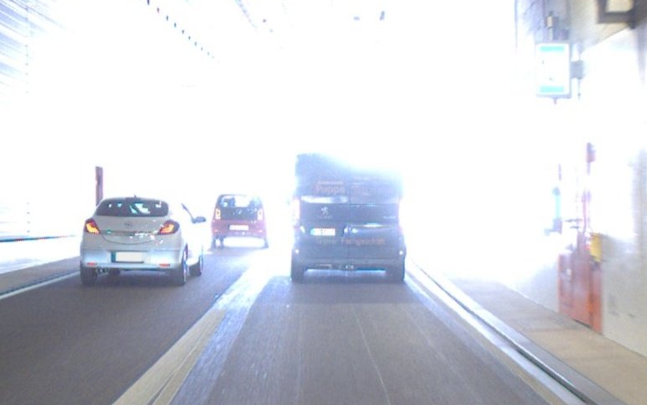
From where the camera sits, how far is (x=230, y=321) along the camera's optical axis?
630 inches

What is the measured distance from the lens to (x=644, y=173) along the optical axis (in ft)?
41.8

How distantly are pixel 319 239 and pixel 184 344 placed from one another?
9170 mm

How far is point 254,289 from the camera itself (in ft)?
68.9

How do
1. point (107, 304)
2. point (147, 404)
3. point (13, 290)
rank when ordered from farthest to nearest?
1. point (13, 290)
2. point (107, 304)
3. point (147, 404)

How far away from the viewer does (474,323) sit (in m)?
15.8

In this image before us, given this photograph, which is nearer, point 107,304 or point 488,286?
point 107,304

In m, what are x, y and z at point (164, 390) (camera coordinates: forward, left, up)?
(10.52, 1.23, -1.38)

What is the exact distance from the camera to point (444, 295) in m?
20.1

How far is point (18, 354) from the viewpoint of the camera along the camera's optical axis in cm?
1273

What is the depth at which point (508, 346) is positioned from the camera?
44.3 feet

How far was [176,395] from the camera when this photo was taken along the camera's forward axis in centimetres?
1026

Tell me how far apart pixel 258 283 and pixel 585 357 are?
10.7 m

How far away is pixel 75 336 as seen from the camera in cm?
1437

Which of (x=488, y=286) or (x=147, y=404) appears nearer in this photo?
(x=147, y=404)

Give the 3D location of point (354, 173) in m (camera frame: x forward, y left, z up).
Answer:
(22.64, -0.52, 0.46)

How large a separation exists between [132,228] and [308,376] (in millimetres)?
10214

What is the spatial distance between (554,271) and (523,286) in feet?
9.49

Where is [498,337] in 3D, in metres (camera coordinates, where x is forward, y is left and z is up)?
(14.36, -1.87, -1.36)

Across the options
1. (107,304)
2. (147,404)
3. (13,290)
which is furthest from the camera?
(13,290)

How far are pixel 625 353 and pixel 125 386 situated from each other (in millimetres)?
4734

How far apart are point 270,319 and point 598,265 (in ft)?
12.9
